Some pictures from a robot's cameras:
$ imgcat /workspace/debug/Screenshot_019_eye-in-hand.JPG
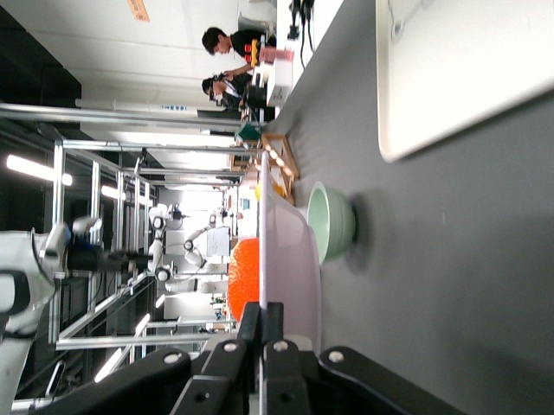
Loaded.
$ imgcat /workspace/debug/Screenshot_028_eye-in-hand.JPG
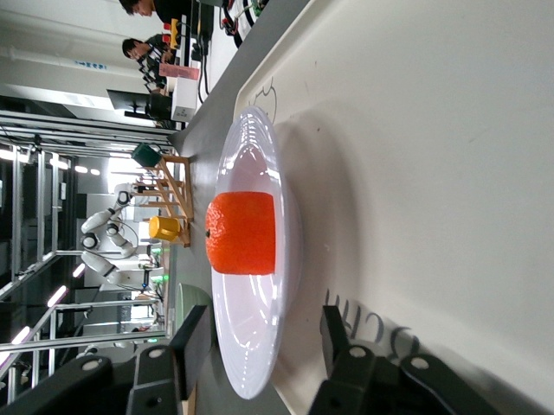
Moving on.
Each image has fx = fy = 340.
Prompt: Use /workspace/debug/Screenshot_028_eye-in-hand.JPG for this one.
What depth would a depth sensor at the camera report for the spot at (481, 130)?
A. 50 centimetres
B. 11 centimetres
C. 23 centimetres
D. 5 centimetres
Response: B

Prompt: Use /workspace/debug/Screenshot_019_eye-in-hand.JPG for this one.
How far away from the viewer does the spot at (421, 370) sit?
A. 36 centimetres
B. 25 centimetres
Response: A

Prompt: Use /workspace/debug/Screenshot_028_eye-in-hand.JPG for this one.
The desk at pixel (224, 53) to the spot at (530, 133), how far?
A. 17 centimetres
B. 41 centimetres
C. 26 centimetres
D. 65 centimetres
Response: D

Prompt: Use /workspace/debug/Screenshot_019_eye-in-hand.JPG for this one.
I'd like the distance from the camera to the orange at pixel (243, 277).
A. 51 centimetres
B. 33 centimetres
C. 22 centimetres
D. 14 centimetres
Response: C

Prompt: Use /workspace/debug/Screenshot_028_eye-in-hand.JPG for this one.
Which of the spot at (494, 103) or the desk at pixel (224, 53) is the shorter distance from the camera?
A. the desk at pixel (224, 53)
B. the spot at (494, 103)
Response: B

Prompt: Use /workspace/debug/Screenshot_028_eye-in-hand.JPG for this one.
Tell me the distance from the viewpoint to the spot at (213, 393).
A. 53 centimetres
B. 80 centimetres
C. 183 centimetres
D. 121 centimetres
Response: A

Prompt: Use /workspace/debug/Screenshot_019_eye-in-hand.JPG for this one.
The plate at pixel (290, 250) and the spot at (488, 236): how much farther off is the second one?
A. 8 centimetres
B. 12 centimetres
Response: A

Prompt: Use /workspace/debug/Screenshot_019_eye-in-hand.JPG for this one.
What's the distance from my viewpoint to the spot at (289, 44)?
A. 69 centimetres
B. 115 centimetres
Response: B

